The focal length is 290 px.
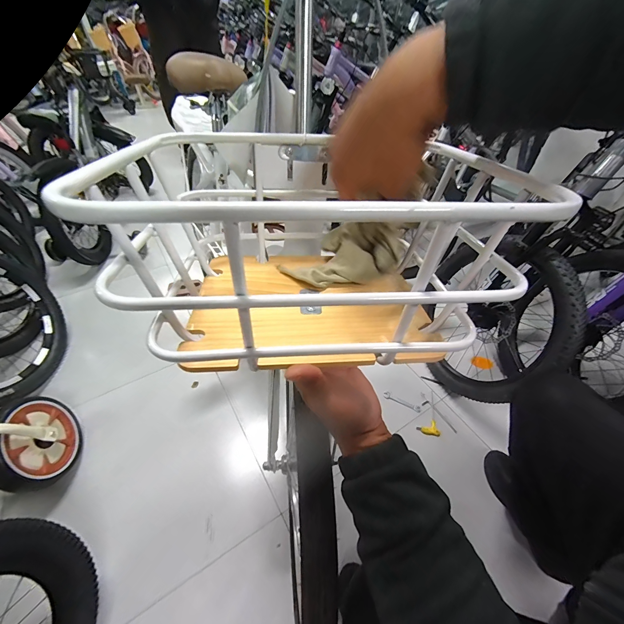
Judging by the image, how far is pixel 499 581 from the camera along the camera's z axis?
67.9cm

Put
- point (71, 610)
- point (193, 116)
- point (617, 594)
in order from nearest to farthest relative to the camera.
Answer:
1. point (617, 594)
2. point (71, 610)
3. point (193, 116)

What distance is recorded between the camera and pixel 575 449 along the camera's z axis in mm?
476

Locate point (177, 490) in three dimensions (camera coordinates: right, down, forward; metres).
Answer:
(-0.387, 0.512, 0.834)

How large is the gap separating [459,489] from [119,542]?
88.9 centimetres

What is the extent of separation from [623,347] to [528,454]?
21.64 inches

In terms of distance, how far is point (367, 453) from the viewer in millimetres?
282

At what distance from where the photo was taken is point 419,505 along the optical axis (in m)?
0.268

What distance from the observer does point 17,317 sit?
1023 millimetres

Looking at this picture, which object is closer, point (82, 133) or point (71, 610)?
point (71, 610)

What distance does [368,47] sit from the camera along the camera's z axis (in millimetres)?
1421

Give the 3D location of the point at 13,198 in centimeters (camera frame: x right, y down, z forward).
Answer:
(-135.4, -51.3, 132.1)

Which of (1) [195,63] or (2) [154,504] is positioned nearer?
(1) [195,63]

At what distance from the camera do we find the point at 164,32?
1.510 m

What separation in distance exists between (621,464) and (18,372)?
1.446m

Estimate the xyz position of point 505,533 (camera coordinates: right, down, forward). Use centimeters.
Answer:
(48.6, 55.8, 73.3)

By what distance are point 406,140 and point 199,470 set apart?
0.984 m

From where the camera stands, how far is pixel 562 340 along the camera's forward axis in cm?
67.9

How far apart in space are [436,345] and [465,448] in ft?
2.695

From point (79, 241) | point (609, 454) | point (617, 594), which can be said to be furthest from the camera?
point (79, 241)

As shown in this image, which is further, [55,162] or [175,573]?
[55,162]

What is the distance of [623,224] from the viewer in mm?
1554

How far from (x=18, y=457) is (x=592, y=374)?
1514 mm
